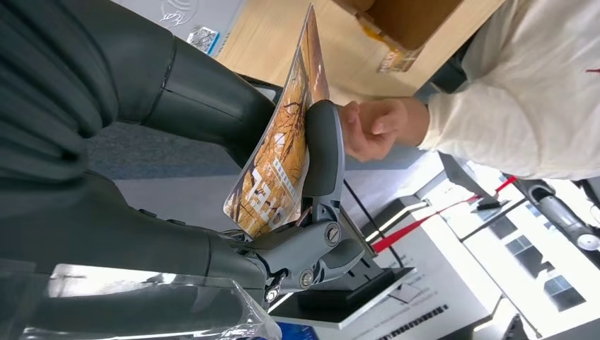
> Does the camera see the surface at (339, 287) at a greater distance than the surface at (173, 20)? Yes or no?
Yes
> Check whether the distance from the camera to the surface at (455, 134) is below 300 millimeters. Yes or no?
No
